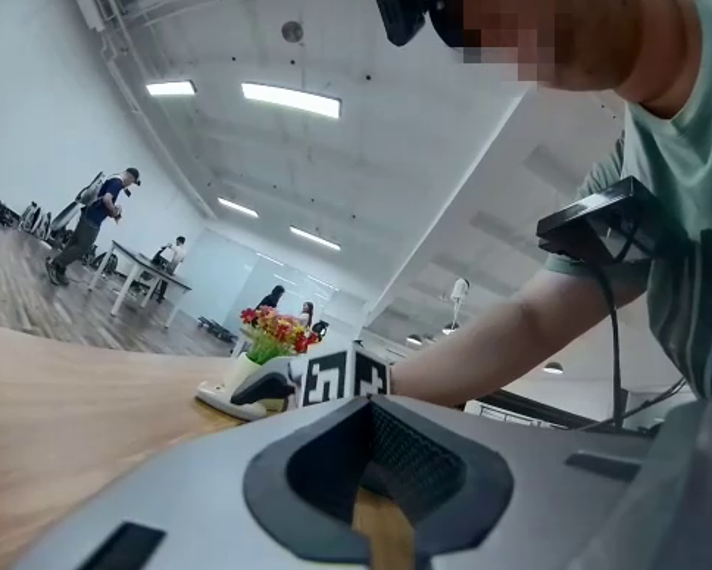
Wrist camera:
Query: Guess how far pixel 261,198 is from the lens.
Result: 5.58 m from the camera.
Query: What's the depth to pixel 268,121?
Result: It's 3.22 m away.
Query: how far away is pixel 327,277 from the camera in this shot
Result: Approximately 5.63 m.
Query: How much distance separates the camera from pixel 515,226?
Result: Looks like 3.13 m.
